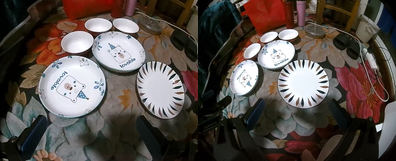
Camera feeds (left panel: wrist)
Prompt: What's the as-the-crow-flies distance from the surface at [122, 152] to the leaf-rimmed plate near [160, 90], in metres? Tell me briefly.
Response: Just about 0.232 m.

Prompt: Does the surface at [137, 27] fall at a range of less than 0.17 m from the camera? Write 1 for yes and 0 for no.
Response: 0

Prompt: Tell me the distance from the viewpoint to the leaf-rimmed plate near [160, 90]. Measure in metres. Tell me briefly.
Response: I'd estimate 0.319 m.

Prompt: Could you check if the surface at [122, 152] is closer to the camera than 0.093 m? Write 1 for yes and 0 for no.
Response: 0

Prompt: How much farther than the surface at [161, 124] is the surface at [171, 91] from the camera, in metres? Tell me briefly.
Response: Close to 0.050 m.

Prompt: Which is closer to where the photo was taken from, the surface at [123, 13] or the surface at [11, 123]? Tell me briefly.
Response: The surface at [11, 123] is nearer the lens.

